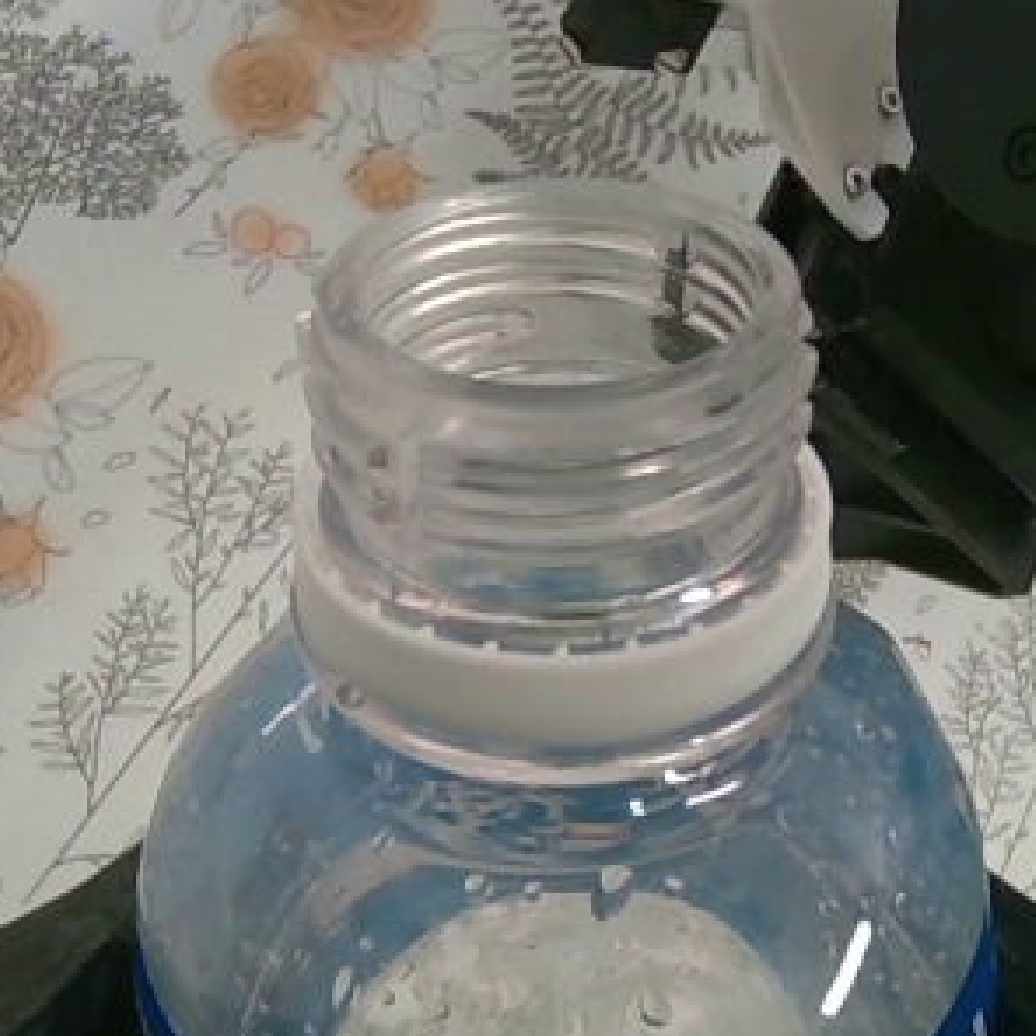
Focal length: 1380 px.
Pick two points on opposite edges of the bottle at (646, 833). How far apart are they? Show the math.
Real size ≈ 6.0 cm
Endpoints: (152, 833), (978, 833)
Apparent size = 978 − 152 = 826 px
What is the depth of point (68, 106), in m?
0.35
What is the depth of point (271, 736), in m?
0.10
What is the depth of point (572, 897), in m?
0.08
